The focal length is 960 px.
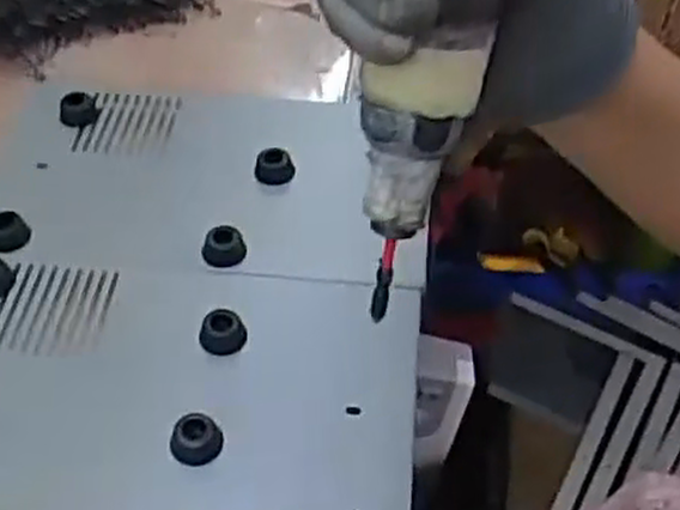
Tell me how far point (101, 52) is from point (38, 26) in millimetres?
47

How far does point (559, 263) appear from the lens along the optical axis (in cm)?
100.1

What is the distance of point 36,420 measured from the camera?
1.529ft

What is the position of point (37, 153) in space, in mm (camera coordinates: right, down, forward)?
(-188, -63, 593)

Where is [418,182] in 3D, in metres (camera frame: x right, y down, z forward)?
(0.028, -0.026, 0.342)

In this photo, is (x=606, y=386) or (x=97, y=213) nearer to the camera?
(x=97, y=213)

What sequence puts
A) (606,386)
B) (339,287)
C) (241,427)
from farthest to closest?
(606,386) → (339,287) → (241,427)

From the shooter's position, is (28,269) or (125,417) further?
(28,269)

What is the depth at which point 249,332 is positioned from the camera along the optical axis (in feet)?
1.646

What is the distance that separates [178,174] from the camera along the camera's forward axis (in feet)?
1.923

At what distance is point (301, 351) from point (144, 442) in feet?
0.300

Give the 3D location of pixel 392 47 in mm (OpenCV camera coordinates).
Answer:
(17, -66, 306)

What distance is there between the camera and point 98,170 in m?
0.588

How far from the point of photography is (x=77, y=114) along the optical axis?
0.608m

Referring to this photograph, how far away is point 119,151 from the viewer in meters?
0.605

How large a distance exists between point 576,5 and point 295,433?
9.72 inches

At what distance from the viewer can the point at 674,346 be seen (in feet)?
2.984

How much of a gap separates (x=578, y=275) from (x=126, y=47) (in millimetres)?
537

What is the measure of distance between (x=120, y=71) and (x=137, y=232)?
184 millimetres

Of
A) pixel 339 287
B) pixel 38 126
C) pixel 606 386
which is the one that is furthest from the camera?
pixel 606 386

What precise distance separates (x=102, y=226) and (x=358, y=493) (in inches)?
8.79

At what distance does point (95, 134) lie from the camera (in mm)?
610
